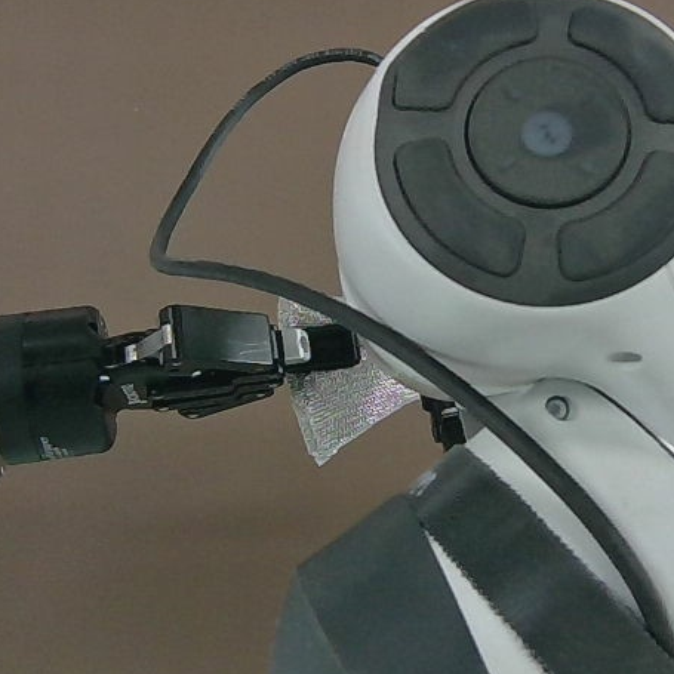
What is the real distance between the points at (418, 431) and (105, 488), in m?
0.263
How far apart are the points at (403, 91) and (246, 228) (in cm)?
67.3
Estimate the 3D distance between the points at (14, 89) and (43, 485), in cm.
33.8
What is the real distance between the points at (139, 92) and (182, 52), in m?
0.051
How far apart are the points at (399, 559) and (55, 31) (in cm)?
77.5
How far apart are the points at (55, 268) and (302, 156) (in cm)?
22.9
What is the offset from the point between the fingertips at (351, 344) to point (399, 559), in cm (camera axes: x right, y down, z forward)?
3.1, 2.8, -30.6
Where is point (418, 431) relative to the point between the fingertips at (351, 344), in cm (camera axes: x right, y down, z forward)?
3.5, 9.3, 30.9
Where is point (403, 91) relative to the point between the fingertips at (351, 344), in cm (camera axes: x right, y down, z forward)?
3.2, -7.3, -32.9
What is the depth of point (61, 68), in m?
0.880
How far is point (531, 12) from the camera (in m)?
0.208
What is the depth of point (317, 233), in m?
0.867
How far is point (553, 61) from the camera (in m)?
0.203
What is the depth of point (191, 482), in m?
0.840
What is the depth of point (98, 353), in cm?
48.2
